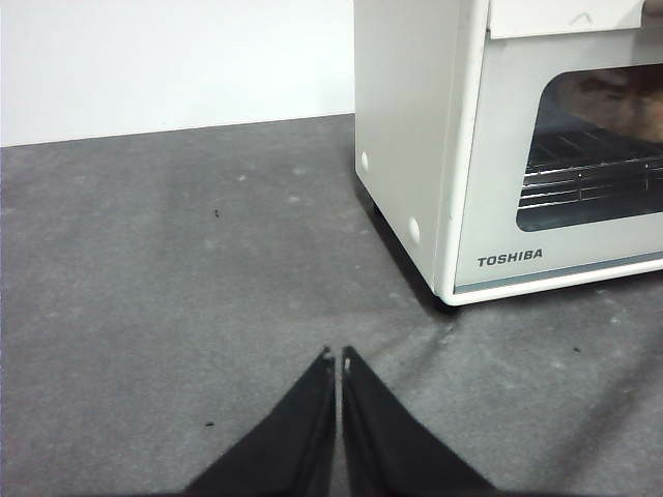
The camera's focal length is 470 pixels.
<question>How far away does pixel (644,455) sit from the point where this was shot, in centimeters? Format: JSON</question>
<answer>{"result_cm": 22.6}</answer>
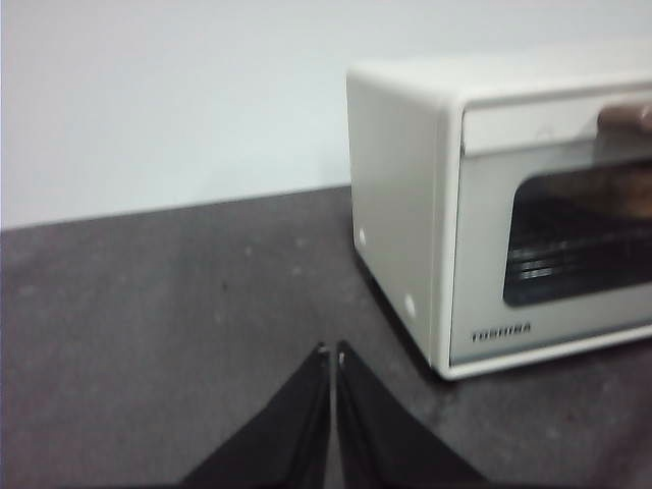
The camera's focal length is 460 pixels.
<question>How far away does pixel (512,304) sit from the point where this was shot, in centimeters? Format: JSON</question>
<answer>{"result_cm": 28.6}</answer>
